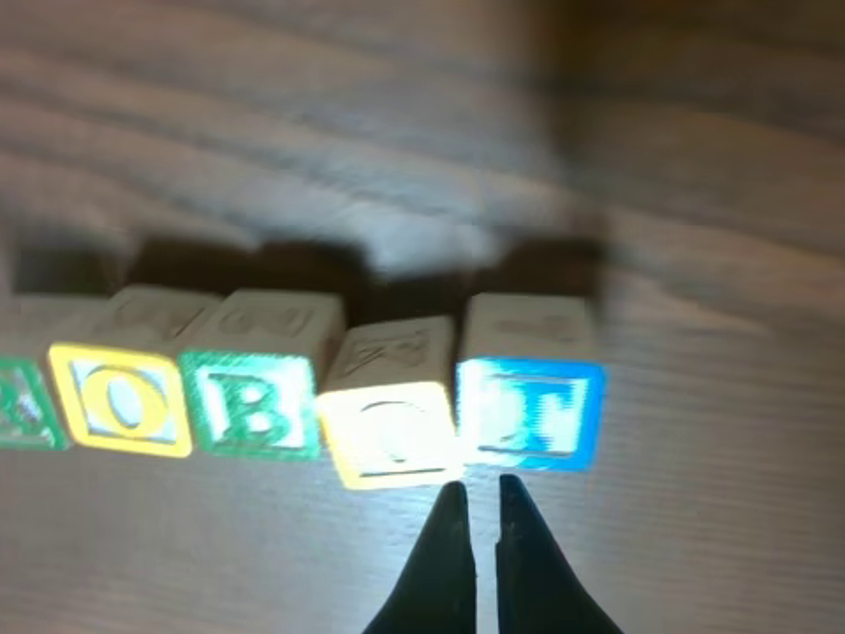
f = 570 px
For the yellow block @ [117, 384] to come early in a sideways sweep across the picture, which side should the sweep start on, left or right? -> left
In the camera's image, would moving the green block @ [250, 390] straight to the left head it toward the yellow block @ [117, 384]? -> yes
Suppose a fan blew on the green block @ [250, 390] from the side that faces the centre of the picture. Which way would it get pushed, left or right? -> left
